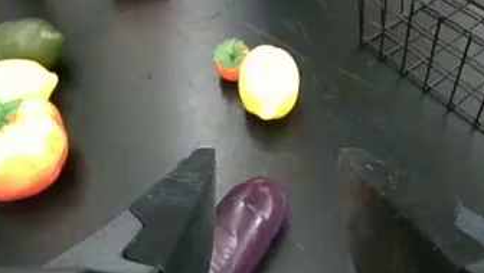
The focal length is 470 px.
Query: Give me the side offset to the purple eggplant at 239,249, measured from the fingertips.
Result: 0.5 in to the left.
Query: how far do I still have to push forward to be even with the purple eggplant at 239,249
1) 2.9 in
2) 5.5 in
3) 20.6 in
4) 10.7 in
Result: 2
